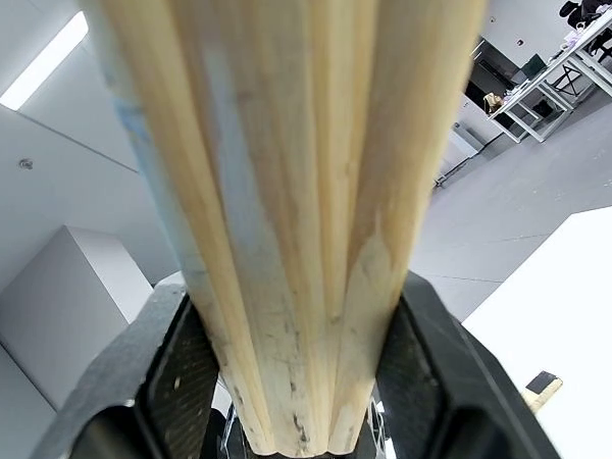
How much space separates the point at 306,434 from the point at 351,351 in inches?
1.67

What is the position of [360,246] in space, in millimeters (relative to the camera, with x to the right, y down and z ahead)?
(10, 3, 57)

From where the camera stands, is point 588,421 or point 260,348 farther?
point 588,421

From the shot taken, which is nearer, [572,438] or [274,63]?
[274,63]

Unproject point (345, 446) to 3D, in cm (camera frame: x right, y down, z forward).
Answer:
(1.3, 7.3, 10.0)

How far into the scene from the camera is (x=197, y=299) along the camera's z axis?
2.49 inches

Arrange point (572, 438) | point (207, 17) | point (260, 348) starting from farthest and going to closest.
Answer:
point (572, 438)
point (260, 348)
point (207, 17)

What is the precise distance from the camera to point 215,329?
0.067 m

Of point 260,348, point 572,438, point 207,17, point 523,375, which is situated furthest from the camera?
point 523,375

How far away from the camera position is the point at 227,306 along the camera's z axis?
0.208ft

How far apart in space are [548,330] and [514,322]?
0.242ft

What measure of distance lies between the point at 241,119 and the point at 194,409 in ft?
0.197

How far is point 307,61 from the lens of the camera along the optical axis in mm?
44

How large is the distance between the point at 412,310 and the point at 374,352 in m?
0.017

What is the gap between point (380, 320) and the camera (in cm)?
6.6

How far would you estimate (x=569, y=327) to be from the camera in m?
0.412

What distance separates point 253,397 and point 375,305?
0.046 m

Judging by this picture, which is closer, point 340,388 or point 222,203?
point 222,203

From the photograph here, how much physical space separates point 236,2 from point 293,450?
0.388 feet

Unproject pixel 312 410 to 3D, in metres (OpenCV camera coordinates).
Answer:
(0.002, 0.051, 0.084)

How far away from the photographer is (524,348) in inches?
17.57

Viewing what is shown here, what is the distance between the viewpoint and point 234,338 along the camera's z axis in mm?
69

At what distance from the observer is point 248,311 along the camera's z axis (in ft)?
0.210
